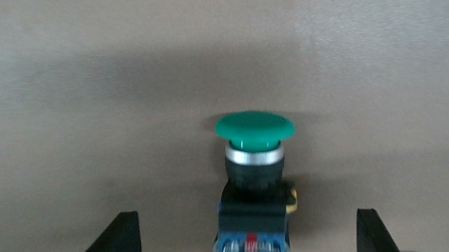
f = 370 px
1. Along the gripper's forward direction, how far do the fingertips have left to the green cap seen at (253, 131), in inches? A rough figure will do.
1 inch
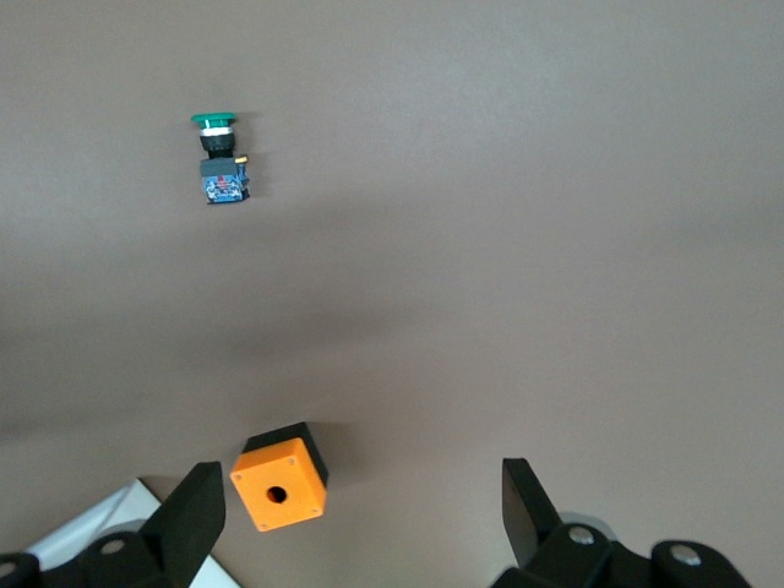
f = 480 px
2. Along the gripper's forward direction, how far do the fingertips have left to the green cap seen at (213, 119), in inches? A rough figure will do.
11 inches
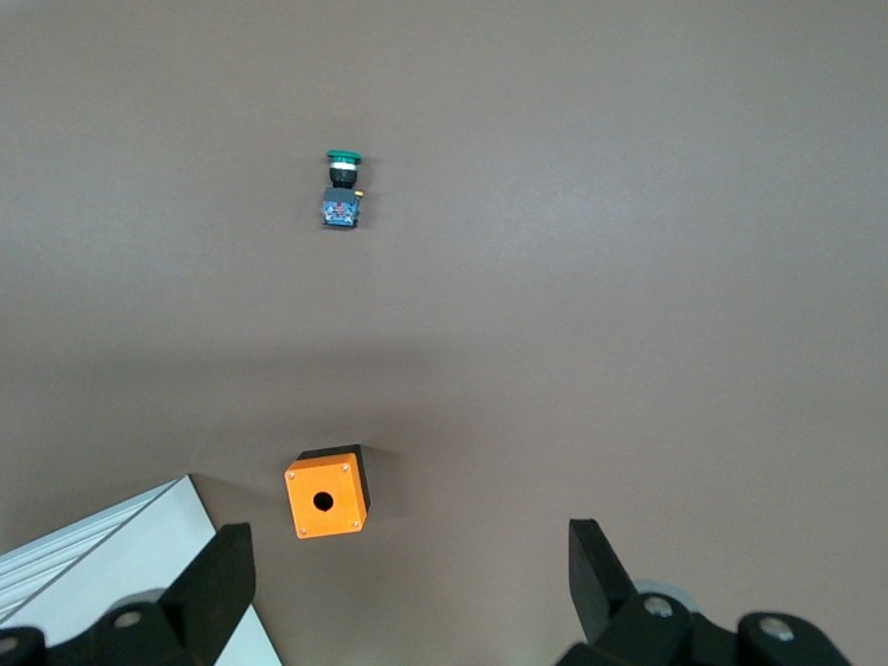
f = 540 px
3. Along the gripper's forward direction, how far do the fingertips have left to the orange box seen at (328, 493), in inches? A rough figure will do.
16 inches
